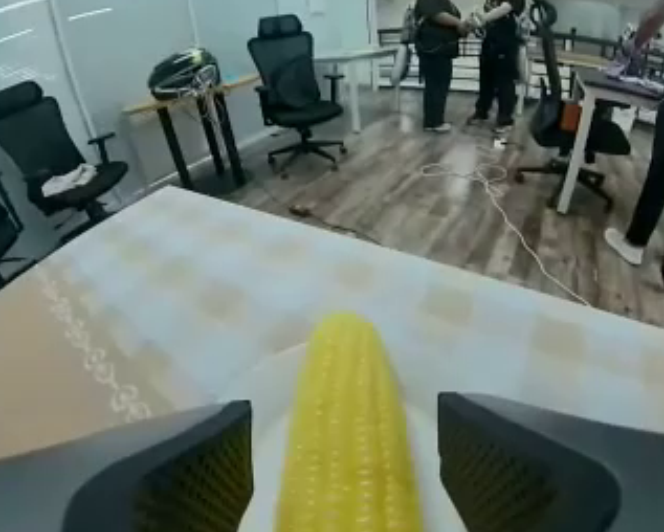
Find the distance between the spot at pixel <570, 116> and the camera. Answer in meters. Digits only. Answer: 1.366
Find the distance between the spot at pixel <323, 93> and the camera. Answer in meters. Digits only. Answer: 3.130
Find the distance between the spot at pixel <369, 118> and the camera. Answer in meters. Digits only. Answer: 3.351
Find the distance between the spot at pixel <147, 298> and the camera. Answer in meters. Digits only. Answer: 0.249
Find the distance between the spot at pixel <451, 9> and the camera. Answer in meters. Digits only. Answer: 2.096
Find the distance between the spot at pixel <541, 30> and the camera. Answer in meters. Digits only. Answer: 1.186
